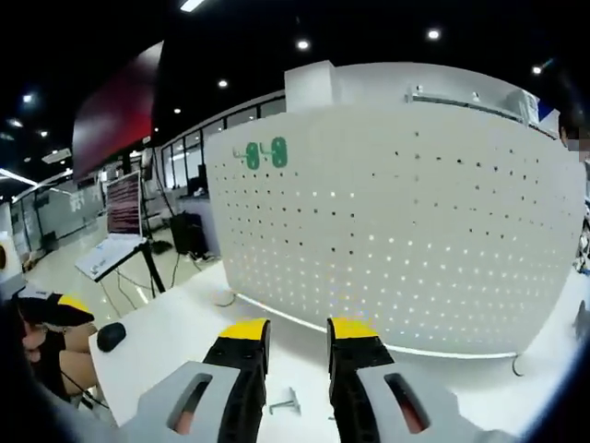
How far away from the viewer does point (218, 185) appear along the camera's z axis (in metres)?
0.351

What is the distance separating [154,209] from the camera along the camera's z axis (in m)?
3.709

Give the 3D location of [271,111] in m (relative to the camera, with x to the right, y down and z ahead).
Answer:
(-0.524, -2.286, 3.290)

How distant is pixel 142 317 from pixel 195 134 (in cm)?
555.5

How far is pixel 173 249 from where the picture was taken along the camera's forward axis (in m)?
2.592

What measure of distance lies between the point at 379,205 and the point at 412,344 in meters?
0.244

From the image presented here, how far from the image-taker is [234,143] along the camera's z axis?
0.297 metres

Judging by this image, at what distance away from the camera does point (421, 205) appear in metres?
0.188

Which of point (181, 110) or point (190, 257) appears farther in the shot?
point (181, 110)

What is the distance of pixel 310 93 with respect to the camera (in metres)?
2.179

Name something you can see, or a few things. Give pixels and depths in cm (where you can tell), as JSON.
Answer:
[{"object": "white perforated pegboard", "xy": [406, 231], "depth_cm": 20.6}, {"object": "laptop", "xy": [111, 245]}]

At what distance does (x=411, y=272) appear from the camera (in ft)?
0.710

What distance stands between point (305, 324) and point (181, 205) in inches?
107.38

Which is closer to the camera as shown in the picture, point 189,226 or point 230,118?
point 189,226

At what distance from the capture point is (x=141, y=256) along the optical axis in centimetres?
237.0

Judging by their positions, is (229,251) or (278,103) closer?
(229,251)

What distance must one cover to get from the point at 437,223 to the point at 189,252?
8.744 ft

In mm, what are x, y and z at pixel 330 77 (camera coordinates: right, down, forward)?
(425, -2004, 1985)
